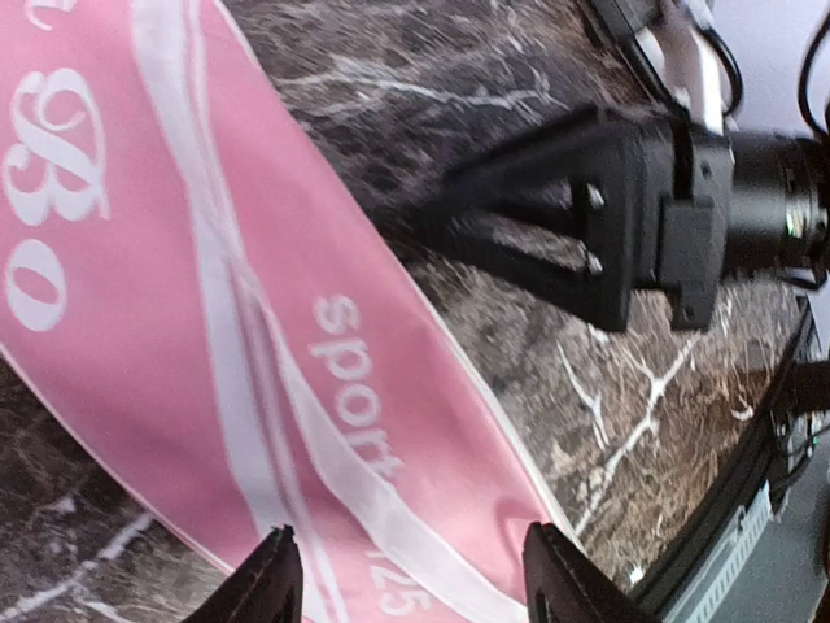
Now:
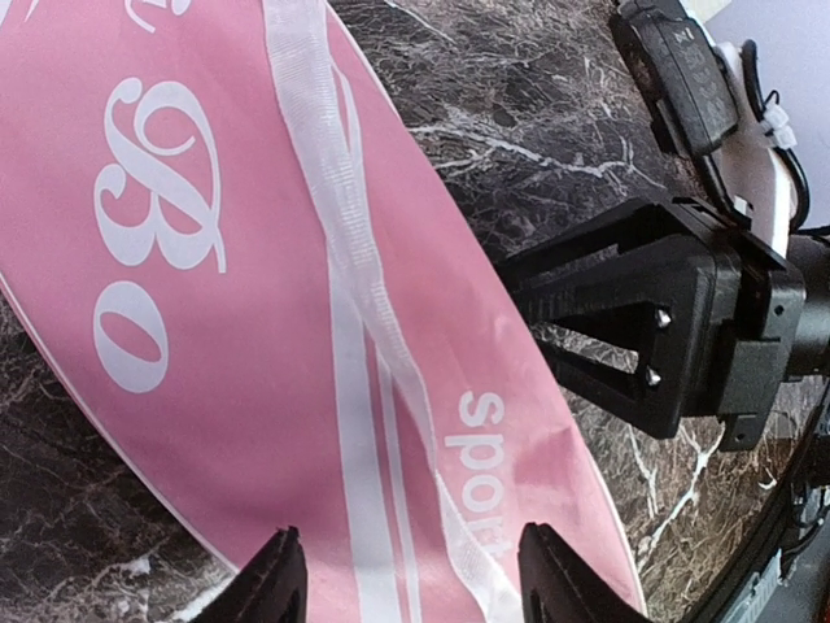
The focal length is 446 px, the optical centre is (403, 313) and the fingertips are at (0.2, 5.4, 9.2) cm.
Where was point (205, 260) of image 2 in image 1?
[92, 211]
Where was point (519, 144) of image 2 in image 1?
[413, 83]
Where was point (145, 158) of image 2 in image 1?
[44, 135]
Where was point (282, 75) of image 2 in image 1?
[144, 47]
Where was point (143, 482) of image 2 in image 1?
[61, 424]
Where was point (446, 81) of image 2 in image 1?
[335, 34]
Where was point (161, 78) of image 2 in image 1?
[56, 67]
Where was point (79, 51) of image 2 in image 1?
out of view
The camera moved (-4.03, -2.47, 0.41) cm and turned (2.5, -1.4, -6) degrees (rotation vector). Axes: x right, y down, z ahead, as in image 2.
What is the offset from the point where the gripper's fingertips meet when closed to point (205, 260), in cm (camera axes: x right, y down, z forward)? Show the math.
In image 1: (92, 211)
Lens distortion: too large to triangulate
Depth by eye ≈ 12.5 cm
Right of the camera ≈ -6.0 cm
Down from the camera ≈ -1.6 cm
Offset = (right, down, depth) - fingertips = (-6.0, -1.6, 12.5) - (0.2, 5.4, 9.2) = (-6.2, -7.0, 3.3) cm
Would the fingertips close on that exact spot? no
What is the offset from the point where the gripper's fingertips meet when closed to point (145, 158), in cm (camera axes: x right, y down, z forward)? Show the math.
In image 1: (44, 135)
Lens distortion: too large to triangulate
Depth by eye ≈ 12.3 cm
Right of the camera ≈ -8.4 cm
Down from the camera ≈ -5.0 cm
Offset = (right, down, depth) - fingertips = (-8.4, -5.0, 12.3) - (0.2, 5.4, 9.2) = (-8.6, -10.4, 3.1) cm
Would the fingertips close on that exact spot? no
